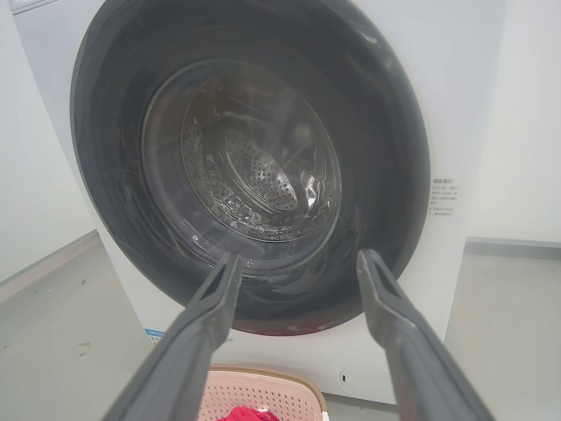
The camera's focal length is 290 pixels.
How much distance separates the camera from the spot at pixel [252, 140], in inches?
16.9 inches

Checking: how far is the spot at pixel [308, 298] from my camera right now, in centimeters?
38.9 centimeters

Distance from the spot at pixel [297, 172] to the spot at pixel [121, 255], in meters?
0.317 meters

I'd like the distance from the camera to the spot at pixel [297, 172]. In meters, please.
0.433 meters

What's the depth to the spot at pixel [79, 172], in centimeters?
40.9 centimeters

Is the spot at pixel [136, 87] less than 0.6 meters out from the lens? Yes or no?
yes

